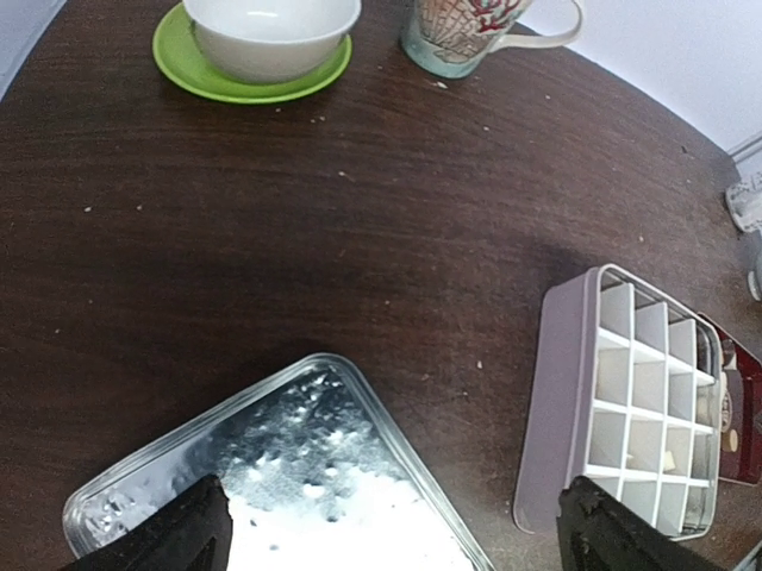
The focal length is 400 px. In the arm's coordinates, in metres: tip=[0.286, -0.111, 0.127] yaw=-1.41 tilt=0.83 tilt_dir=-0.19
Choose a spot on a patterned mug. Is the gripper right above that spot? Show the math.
Patterned mug: at (448, 35)
Where the gripper would land: (318, 466)
Offset right in the image ~ 0.068 m
Offset up in the image ~ 0.308 m
Image right, in the arm's axes = (cos(yaw), sin(yaw)) = (cos(-1.41), sin(-1.41)) = (0.160, -0.987)
Image up, in the arm's axes = (-sin(yaw), cos(yaw)) = (0.987, 0.160)
Move = offset right * image right + offset up * image up = 0.068 * (0.160, -0.987) + 0.308 * (0.987, 0.160) = (0.315, -0.018) m
Target = tip + move = (0.286, -0.111) + (0.315, -0.018) = (0.601, -0.129) m
Distance to move = sqrt(0.315**2 + (-0.018)**2) = 0.316 m
Lined up (within 0.02 m)? 0.316 >= 0.02, so no
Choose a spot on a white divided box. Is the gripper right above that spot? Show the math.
White divided box: at (655, 422)
Where the gripper would land: (318, 466)
Offset right in the image ~ 0.224 m
Offset up in the image ~ 0.013 m
Image right, in the arm's axes = (cos(yaw), sin(yaw)) = (cos(-1.41), sin(-1.41)) = (0.160, -0.987)
Image up, in the arm's axes = (-sin(yaw), cos(yaw)) = (0.987, 0.160)
Move = offset right * image right + offset up * image up = 0.224 * (0.160, -0.987) + 0.013 * (0.987, 0.160) = (0.049, -0.219) m
Target = tip + move = (0.286, -0.111) + (0.049, -0.219) = (0.335, -0.330) m
Distance to move = sqrt(0.049**2 + (-0.219)**2) = 0.224 m
Lined up (within 0.02 m)? 0.224 >= 0.02, so no
